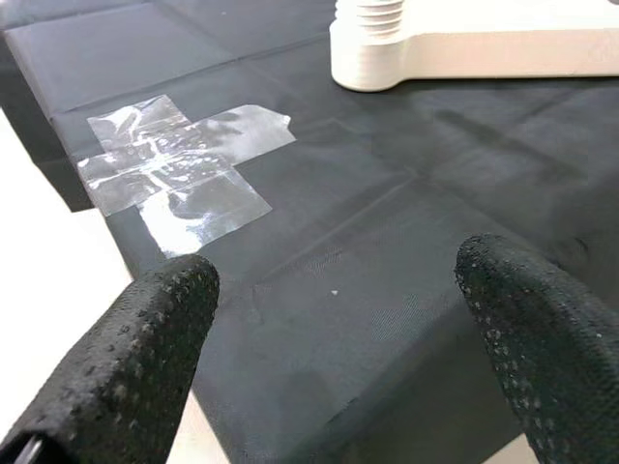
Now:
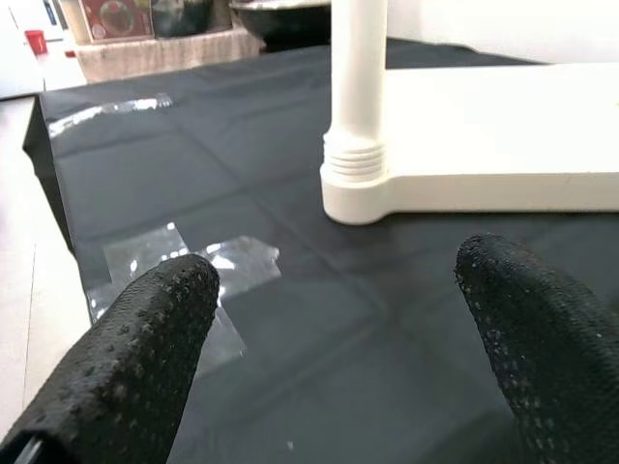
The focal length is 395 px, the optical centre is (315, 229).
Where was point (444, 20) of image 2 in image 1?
out of view
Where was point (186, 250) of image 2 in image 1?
[185, 120]
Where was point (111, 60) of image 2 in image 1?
out of view
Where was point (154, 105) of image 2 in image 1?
out of view
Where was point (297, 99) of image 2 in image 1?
out of view
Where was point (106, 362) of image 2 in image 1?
on the gripper
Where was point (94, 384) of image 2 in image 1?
on the gripper
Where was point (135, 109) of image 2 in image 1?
out of view
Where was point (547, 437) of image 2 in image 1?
on the gripper
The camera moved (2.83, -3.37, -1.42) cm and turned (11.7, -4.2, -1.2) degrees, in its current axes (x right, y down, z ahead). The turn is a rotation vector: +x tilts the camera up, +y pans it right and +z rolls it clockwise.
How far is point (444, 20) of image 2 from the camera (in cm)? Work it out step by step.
Same point in image 1: out of view, so can't triangulate
Depth by eye ≈ 88.0 cm
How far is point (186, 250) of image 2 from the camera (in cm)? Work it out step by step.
Same point in image 1: (185, 120)
Lens distortion: small
With the camera's turn undone = (185, 120) rotated by (-11.7, 4.2, 1.2) degrees = (222, 202)
Disparity in y = 202 - 250 = -48 px
Pixels from centre = 202 - 229 = -27 px
Depth = (focal length * move down - pixels from centre * move ahead) / disparity = (395 * (-3.37) - (-27) * (-1.42)) / (-48) = (-1331.15 - 38.34) / (-48) = -1369.49 / (-48) = 28.5 cm
